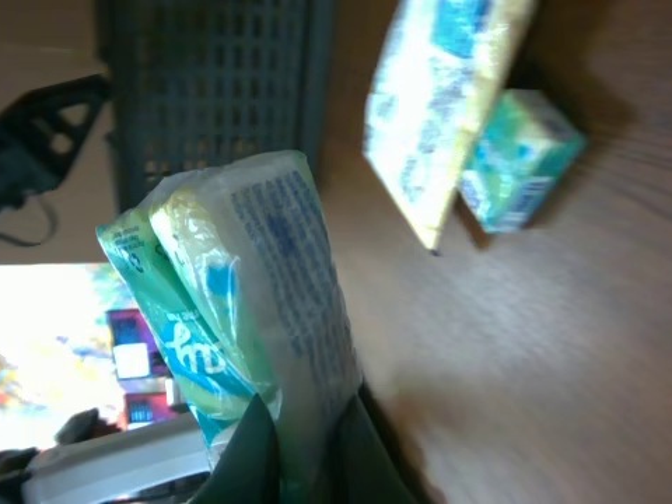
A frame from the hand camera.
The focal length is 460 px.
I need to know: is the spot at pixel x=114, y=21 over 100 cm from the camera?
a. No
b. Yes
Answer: a. No
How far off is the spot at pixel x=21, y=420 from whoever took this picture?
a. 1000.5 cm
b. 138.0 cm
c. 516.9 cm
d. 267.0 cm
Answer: d. 267.0 cm
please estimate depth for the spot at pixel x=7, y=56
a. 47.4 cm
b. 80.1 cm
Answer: b. 80.1 cm
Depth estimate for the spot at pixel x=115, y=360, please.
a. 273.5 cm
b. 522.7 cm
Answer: a. 273.5 cm
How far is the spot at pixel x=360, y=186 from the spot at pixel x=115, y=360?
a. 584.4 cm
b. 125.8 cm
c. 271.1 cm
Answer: c. 271.1 cm
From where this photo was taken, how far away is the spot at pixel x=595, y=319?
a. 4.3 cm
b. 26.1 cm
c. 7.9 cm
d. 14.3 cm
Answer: b. 26.1 cm
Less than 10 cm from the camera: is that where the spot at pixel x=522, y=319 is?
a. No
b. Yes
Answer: a. No
